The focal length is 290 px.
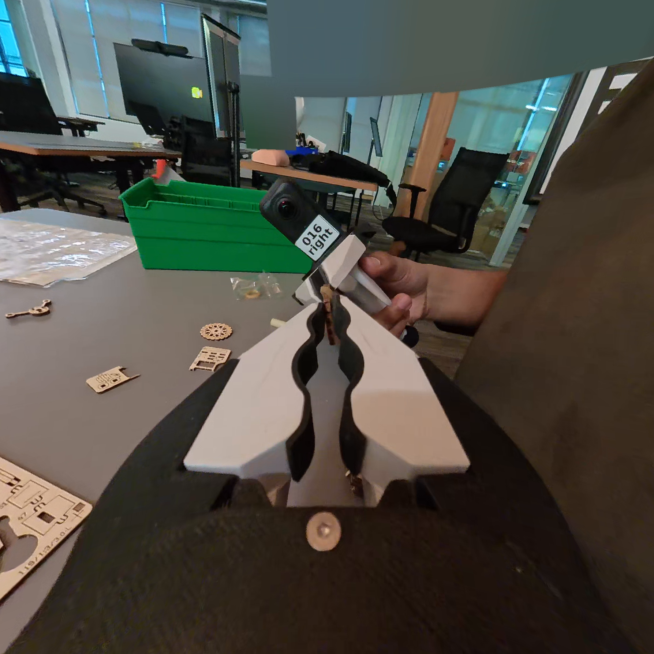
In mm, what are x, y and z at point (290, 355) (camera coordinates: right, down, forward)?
(-12, 9, 96)

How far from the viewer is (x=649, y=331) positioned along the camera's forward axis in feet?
0.445

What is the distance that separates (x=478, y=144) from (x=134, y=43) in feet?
18.467

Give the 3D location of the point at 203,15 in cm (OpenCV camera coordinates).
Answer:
(-37.4, -94.1, 90.8)

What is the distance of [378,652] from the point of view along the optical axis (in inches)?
1.49

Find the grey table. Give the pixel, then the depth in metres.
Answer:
(92, 340), 0.294 metres

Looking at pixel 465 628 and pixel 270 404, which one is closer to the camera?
pixel 465 628

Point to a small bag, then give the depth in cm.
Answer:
[257,287], 43.7 cm

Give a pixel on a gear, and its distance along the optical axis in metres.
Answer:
[216,331], 0.334 metres

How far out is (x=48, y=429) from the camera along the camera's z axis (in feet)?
0.680

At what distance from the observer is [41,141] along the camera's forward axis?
1.895m

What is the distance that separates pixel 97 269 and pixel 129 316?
15.1cm

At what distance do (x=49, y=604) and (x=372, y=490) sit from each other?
0.569 feet

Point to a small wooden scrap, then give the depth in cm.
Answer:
(355, 485), 19.2 cm

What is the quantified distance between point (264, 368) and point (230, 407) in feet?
0.055

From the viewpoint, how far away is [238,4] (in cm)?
486.2

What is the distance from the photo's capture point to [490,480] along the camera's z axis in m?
0.061

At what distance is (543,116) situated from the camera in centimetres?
438.3

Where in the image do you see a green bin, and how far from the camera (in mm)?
[205,230], 442 mm

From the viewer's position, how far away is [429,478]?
62 mm

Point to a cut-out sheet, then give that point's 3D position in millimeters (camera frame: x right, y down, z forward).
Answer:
[15,511], at (-170, 101, 161)

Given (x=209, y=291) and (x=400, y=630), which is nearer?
(x=400, y=630)

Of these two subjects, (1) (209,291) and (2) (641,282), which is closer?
(2) (641,282)
